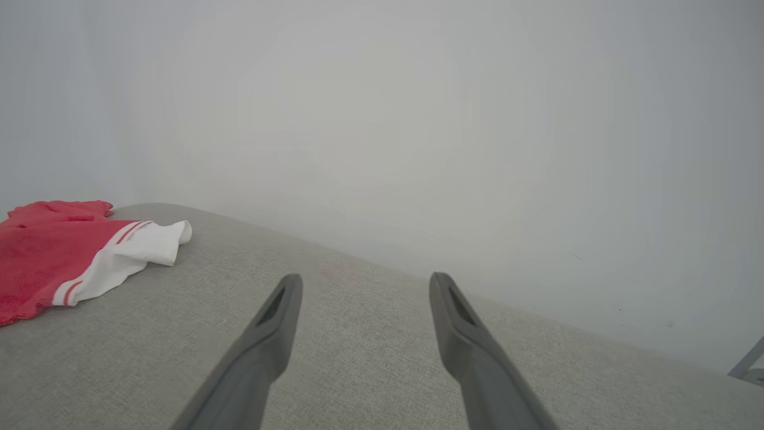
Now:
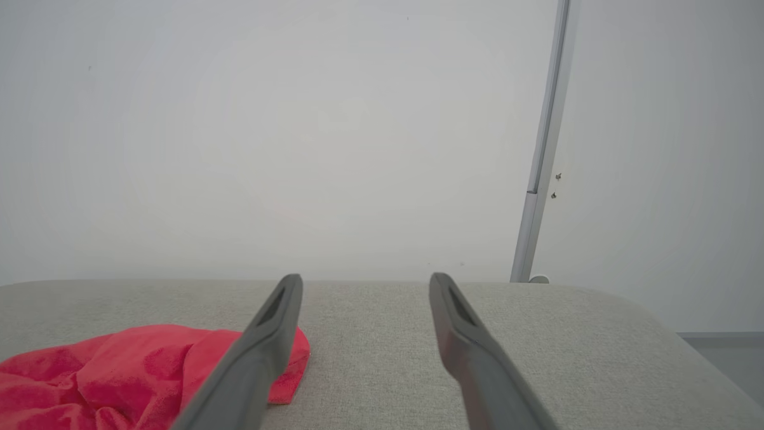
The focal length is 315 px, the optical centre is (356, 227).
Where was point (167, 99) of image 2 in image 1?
[344, 28]
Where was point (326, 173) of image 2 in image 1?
[517, 156]
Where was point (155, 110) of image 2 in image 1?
[328, 41]
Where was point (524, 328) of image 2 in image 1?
out of view
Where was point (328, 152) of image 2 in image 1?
[530, 128]
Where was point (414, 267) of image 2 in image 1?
[594, 308]
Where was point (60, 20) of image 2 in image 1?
out of view
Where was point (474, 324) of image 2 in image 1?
on the gripper
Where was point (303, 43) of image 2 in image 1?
out of view
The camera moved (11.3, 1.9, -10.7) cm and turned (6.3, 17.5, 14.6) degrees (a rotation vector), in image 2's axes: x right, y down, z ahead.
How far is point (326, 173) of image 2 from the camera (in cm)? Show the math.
In image 1: (517, 156)
Lens distortion: small
With the camera's turn undone = (517, 156) rotated by (-6.3, -17.5, -14.6) degrees = (392, 174)
Parallax in x = 392 - 326 = 66 px
Pixels from centre = 392 - 356 = 36 px
Depth = (focal length * move right - pixels from centre * move ahead) / parallax = (315 * 11.3 - 36 * (-10.7)) / 66 = (3559.5 - (-385.2)) / 66 = 3944.7 / 66 = 59.8 cm
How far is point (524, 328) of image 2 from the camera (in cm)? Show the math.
In image 1: out of view, so can't triangulate
Estimated depth ≈ 36.9 cm
